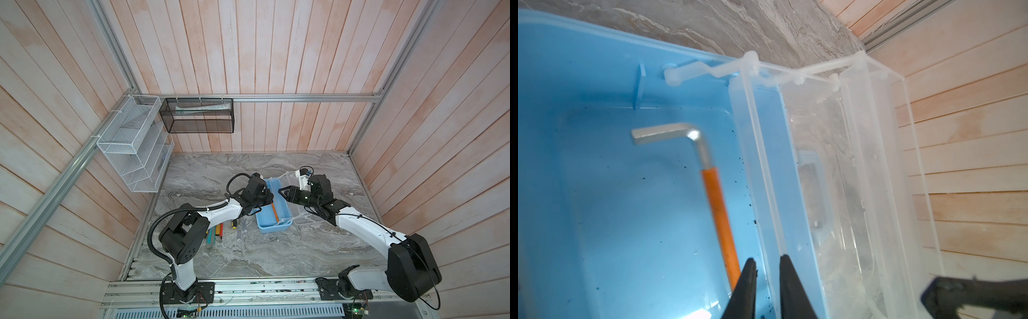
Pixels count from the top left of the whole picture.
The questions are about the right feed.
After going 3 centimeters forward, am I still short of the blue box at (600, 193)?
yes
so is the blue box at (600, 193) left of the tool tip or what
yes
